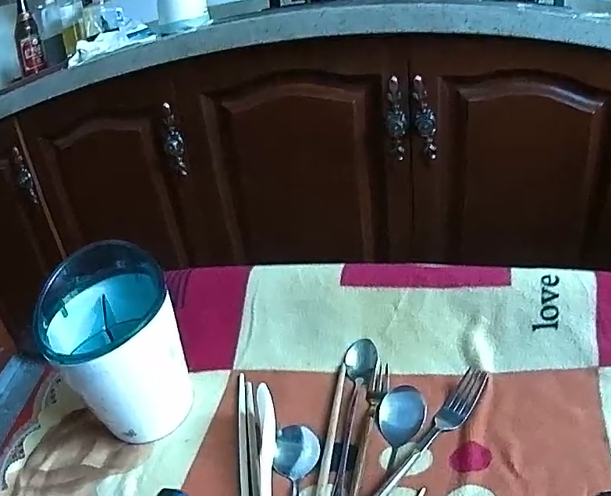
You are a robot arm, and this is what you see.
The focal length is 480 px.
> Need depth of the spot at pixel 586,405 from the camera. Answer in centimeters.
34.0 cm
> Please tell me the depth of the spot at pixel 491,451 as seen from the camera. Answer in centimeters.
32.4 cm
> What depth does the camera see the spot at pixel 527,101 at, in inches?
27.8 in
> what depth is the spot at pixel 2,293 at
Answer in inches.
47.6 in
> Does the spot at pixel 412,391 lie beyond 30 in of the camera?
no
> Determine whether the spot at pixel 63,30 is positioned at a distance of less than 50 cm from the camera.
no
